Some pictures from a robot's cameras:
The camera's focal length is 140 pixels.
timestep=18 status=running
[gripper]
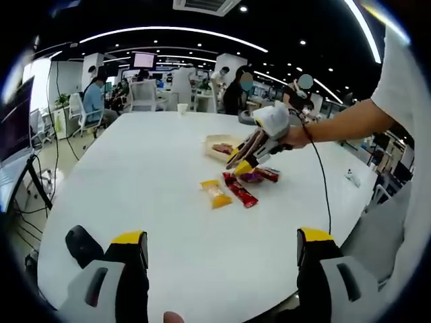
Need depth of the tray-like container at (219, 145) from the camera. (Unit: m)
It's 0.542 m away.
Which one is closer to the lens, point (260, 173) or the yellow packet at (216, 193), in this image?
The yellow packet at (216, 193) sits closer.
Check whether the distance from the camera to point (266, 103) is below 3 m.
Nope.
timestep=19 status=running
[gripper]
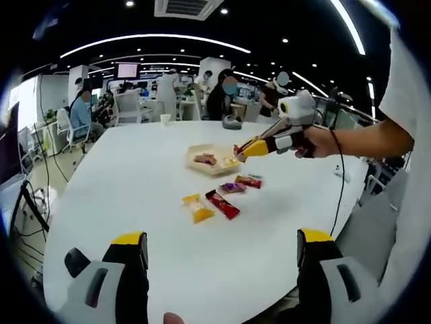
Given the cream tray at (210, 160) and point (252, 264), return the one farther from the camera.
That would be the cream tray at (210, 160).
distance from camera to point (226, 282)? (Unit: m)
Around 0.183 m.
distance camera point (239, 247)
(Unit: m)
It's 0.255 m away.
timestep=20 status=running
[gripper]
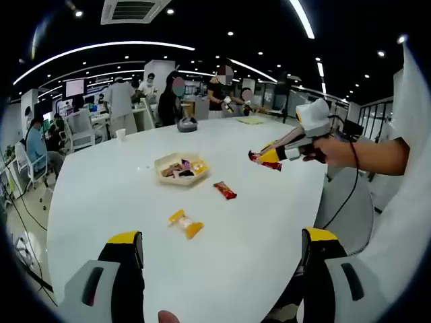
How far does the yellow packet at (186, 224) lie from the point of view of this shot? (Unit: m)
0.303 m or so.
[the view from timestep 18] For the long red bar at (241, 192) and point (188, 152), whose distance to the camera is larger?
It's point (188, 152).
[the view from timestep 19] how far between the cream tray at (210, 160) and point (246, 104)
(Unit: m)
4.743 m or so.
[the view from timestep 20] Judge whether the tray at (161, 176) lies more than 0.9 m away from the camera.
Nope.
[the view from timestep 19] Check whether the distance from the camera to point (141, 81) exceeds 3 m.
Yep.
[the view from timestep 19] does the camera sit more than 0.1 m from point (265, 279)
Yep.
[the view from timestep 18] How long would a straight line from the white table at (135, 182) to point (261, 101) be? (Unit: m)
It comes to 5.249 m.
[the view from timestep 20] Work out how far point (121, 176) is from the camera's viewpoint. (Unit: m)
Roughly 0.455 m from the viewpoint.
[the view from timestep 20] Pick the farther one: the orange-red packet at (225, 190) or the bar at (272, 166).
It would be the orange-red packet.
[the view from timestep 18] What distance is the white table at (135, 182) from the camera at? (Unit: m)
I'd say 0.313 m.
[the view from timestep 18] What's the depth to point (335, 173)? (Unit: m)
I'd say 0.569 m.
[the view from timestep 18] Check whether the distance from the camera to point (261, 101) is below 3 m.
Nope.
